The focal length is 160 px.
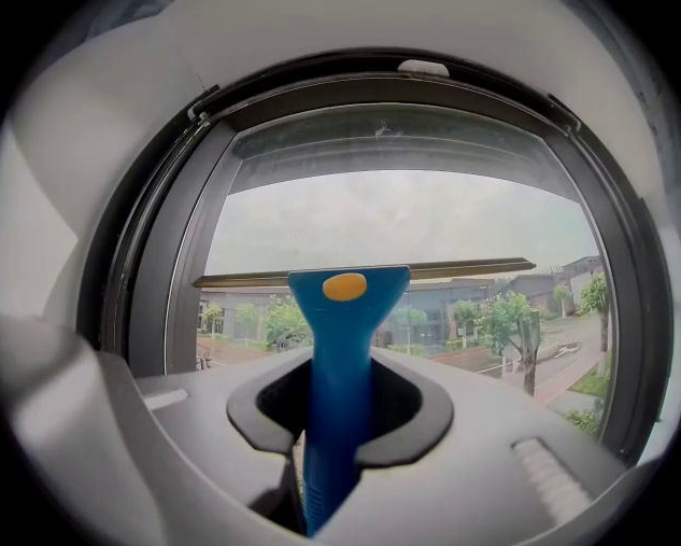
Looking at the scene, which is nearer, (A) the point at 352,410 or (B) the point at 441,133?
(A) the point at 352,410

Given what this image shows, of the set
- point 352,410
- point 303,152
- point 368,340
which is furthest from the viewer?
point 303,152

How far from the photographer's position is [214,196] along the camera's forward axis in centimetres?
23.5

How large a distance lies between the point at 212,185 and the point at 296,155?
0.536ft

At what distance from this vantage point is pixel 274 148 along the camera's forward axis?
24.0 cm

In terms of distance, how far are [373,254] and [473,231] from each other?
0.134 m

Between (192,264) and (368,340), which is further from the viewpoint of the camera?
(192,264)

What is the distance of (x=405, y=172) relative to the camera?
19.2 cm

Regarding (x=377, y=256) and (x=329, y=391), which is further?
(x=377, y=256)

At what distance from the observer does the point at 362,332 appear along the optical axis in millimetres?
87

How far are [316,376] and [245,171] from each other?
326 millimetres

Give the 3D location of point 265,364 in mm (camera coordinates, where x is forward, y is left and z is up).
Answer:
(69, 36, -44)

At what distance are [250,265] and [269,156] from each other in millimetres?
199

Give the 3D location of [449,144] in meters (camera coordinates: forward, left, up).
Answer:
(0.189, -0.175, 0.206)

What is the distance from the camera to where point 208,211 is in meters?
0.227

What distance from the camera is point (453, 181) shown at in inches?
7.15

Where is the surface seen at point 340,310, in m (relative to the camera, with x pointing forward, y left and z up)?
(0.096, 0.000, -0.023)

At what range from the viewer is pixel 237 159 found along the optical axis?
9.85 inches

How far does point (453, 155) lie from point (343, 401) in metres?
0.321

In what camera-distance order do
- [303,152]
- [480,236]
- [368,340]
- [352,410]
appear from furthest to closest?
[303,152], [480,236], [368,340], [352,410]

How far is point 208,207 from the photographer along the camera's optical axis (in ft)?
0.746

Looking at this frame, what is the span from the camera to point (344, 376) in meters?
0.071

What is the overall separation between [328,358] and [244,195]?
27.1 cm
